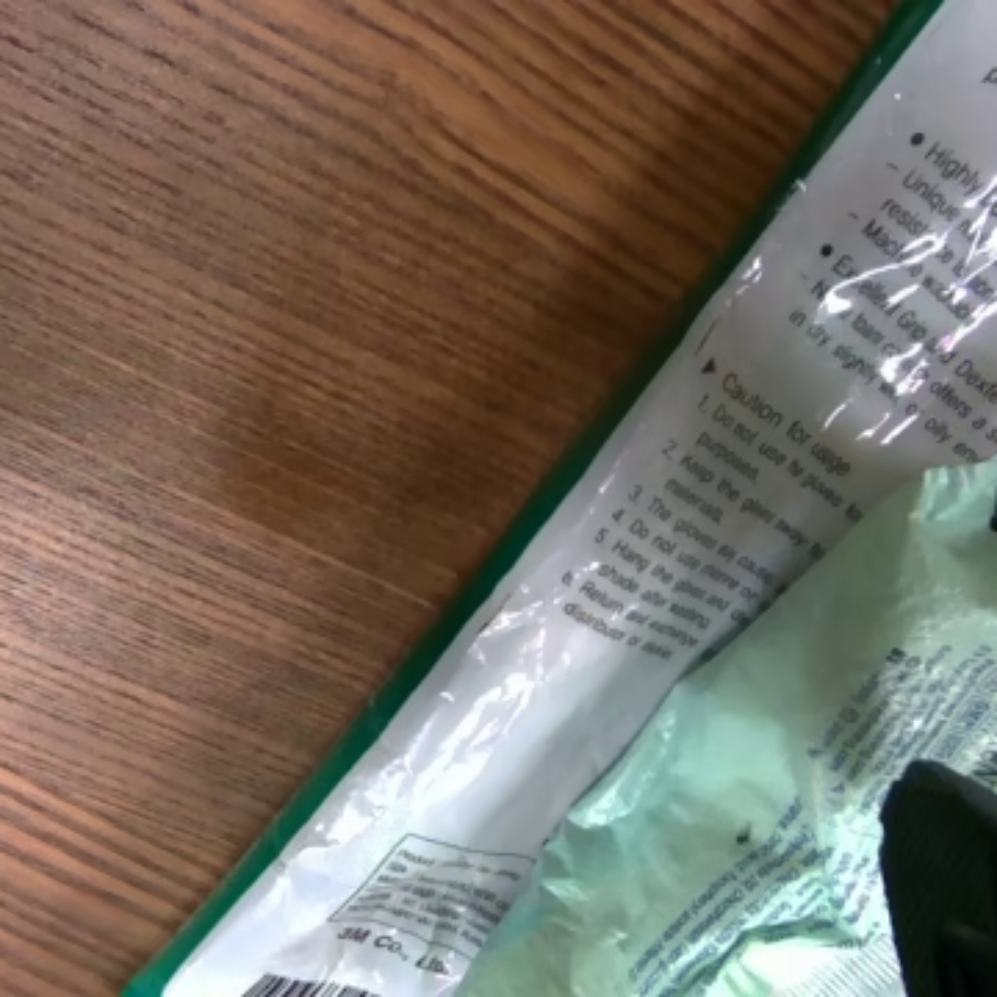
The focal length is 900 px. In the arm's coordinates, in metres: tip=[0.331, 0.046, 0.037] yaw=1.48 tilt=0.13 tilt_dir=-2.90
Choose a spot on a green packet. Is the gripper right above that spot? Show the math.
Green packet: at (962, 649)
Spot straight below the gripper: (418, 668)
Error right in the image ≈ 0.060 m
Error up in the image ≈ 0.017 m
Image right, in the arm's axes = (cos(yaw), sin(yaw)) = (cos(1.48), sin(1.48)) = (0.091, 0.996)
Image up, in the arm's axes = (-sin(yaw), cos(yaw)) = (-0.996, 0.091)
Move = error right × image right + error up × image up = 0.060 × (0.091, 0.996) + 0.017 × (-0.996, 0.091) = (-0.011, 0.061) m
Goal = tip + move = (0.331, 0.046) + (-0.011, 0.061) = (0.320, 0.107) m
Distance to move = √((-0.011)² + 0.061²) = 0.062 m
Lined up (within 0.02 m)? 0.062 ≥ 0.02, so no
